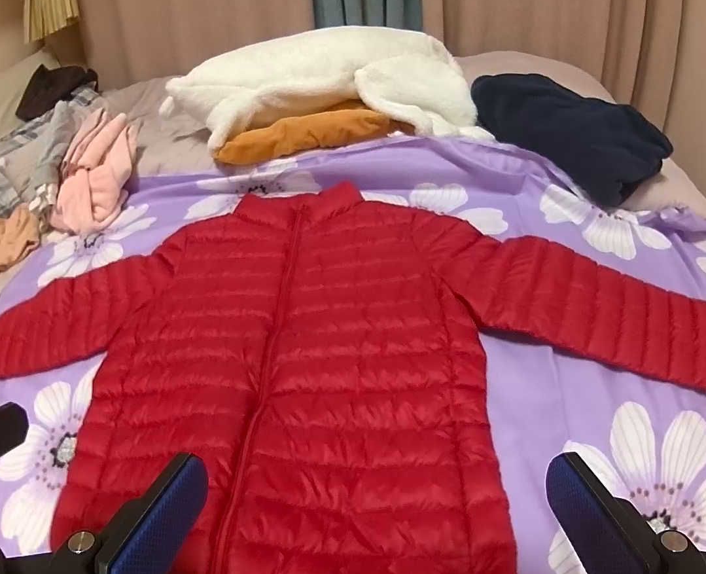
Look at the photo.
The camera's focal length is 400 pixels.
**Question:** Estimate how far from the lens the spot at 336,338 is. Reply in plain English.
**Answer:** The scene depth at the spot at 336,338 is 37 centimeters.

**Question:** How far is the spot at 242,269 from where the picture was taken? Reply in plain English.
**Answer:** The camera's distance to the spot at 242,269 comes out to 48 centimeters.

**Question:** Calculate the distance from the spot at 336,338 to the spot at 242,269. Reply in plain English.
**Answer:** From the spot at 336,338 to the spot at 242,269 it is 17 centimeters.

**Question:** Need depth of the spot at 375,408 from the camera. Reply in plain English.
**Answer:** The spot at 375,408 appears at a camera distance of 32 centimeters.

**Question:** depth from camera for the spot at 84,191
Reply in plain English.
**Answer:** Looking through the camera, the spot at 84,191 is about 66 centimeters away.

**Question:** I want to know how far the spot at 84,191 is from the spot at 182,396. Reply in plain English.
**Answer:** The spot at 84,191 and the spot at 182,396 are 58 centimeters apart.

